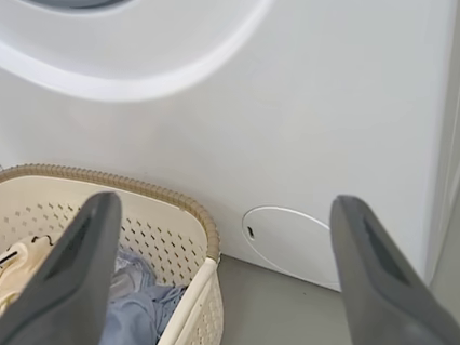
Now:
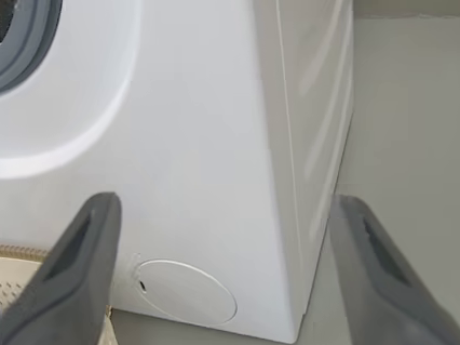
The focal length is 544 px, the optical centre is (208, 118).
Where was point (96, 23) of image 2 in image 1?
out of view
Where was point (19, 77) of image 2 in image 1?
out of view
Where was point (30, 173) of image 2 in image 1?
[143, 97]
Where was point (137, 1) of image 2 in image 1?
out of view
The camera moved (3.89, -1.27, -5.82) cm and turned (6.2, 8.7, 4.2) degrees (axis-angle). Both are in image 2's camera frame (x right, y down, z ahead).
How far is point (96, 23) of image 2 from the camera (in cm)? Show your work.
Same point in image 1: out of view, so can't triangulate
Depth ≈ 35.7 cm
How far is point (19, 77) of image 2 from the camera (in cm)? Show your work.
Same point in image 1: out of view, so can't triangulate
Depth ≈ 42.0 cm
